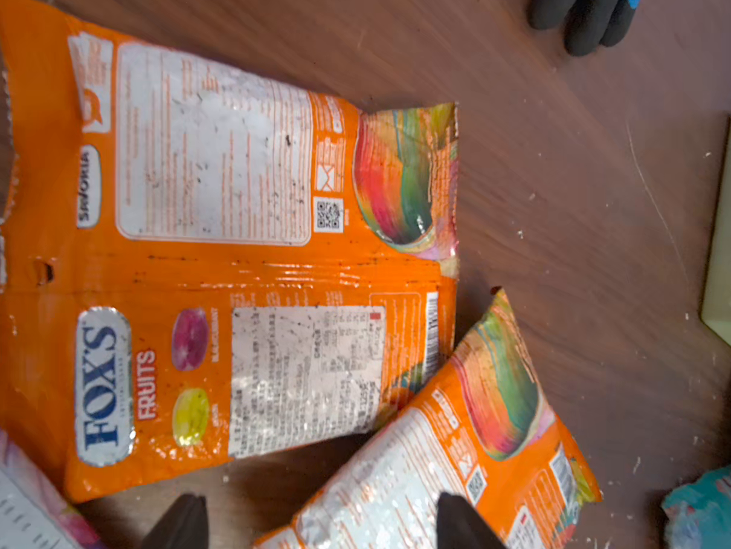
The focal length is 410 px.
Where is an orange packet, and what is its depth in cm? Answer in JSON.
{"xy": [225, 305], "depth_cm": 13.5}
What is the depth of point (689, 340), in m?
0.322
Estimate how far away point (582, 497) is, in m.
0.222
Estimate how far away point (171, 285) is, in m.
0.127
